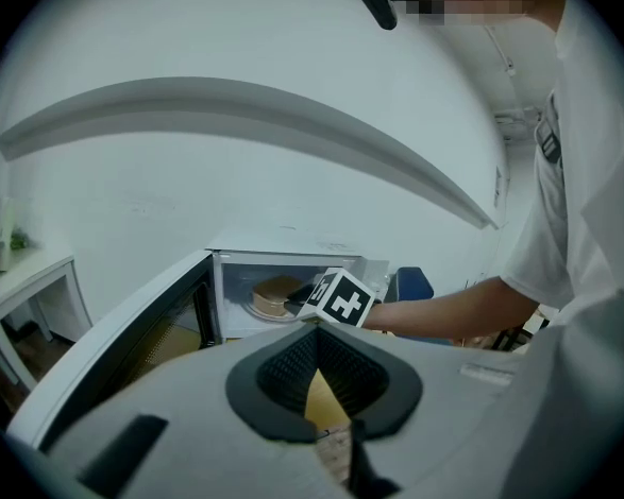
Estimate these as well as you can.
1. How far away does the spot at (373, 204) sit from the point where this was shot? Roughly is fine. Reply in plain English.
Somewhere near 0.84 m.
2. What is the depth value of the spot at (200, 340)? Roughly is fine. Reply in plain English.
0.25 m from the camera.
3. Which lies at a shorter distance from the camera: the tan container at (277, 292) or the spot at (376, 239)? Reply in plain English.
That's the tan container at (277, 292).
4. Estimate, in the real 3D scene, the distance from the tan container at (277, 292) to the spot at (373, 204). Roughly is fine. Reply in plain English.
0.70 m or so.
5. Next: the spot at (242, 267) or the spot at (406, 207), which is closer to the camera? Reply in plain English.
That would be the spot at (242, 267).
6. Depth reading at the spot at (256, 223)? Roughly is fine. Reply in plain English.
Close to 0.67 m.
